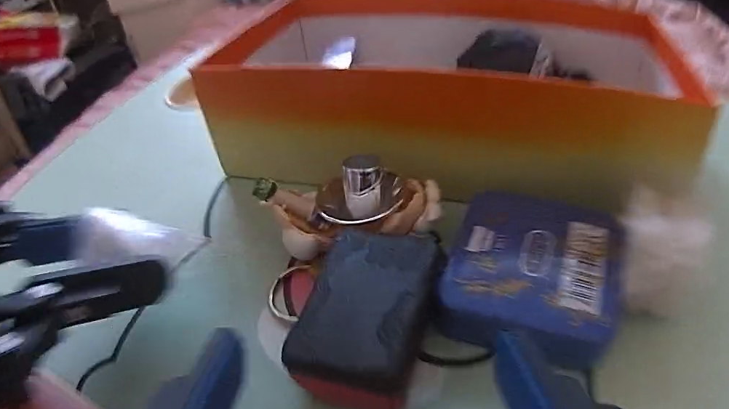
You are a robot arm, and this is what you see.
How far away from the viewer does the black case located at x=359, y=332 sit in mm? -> Approximately 131mm.
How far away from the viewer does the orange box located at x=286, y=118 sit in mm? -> Approximately 199mm.
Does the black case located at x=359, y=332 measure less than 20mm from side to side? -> Nope.
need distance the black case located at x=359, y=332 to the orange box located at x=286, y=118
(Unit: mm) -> Roughly 110mm in a straight line.
